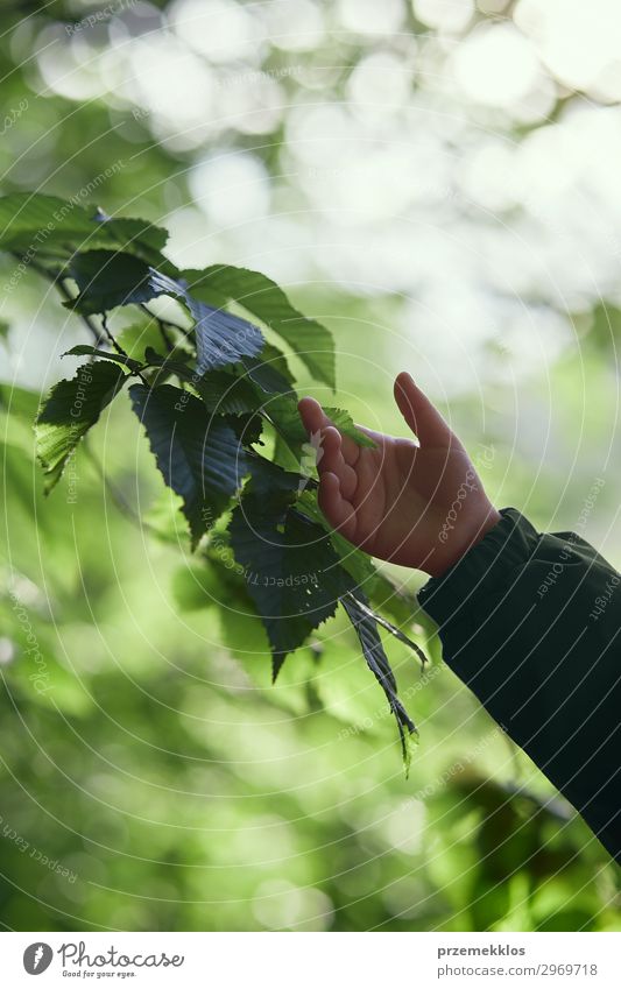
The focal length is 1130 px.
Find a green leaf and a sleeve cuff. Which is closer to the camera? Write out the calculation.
Green leaf: at (286, 572), depth ≈ 54.7 cm
Sleeve cuff: at (481, 570), depth ≈ 72.3 cm
Depths: 54.7 < 72.3
Closer: green leaf
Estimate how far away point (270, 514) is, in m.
0.557
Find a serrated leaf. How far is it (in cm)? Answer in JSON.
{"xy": [379, 665], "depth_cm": 55.3}
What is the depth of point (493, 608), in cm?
71.7
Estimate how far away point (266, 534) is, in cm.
55.3
